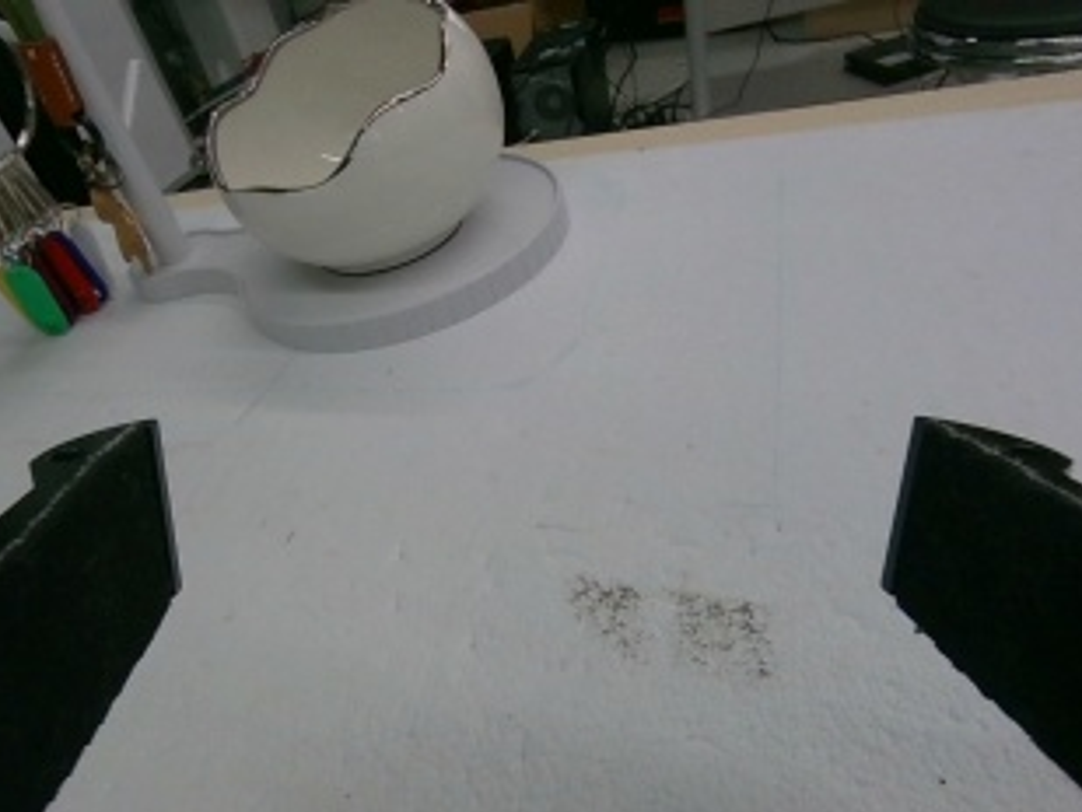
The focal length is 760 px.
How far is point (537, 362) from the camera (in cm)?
28.9
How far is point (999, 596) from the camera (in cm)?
7.7
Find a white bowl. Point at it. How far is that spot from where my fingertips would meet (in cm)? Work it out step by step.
Where the fingertips would meet: at (508, 462), depth ≈ 11.2 cm
White bowl: at (348, 71), depth ≈ 37.1 cm
Forward = object depth - fingertip depth = 37.1 - 11.2 = 25.9 cm
Right of the fingertips ≈ -5.8 cm
Down from the fingertips ≈ -17.6 cm
Straight-line distance = √(forward² + right² + down²) = √(25.9² + (-5.8)² + (-17.6)²) = 31.8 cm
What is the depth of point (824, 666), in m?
0.173
